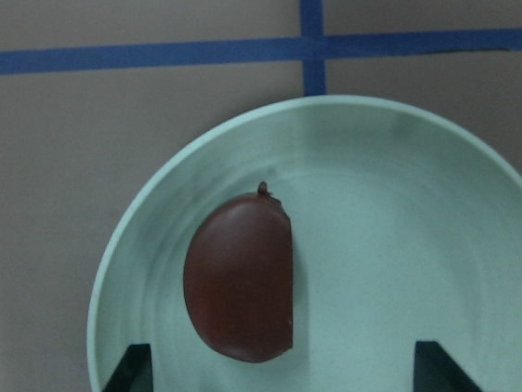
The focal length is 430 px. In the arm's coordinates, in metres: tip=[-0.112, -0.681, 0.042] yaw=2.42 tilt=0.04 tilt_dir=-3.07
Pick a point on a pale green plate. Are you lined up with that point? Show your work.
Pale green plate: pixel (416, 225)
Spot straight below the gripper: (280, 352)
Error right in the image ≈ 0.064 m
Error up in the image ≈ 0.043 m
Image right, in the arm's axes = (cos(yaw), sin(yaw)) = (cos(2.42), sin(2.42)) = (-0.751, 0.661)
Image up, in the arm's axes = (-sin(yaw), cos(yaw)) = (-0.661, -0.751)
Move = error right × image right + error up × image up = 0.064 × (-0.751, 0.661) + 0.043 × (-0.661, -0.751) = (-0.076, 0.010) m
Target = tip + move = (-0.112, -0.681) + (-0.076, 0.010) = (-0.188, -0.671) m
Distance to move = √((-0.076)² + 0.010²) = 0.077 m
Lined up (within 0.02 m)? 0.077 ≥ 0.02, so no
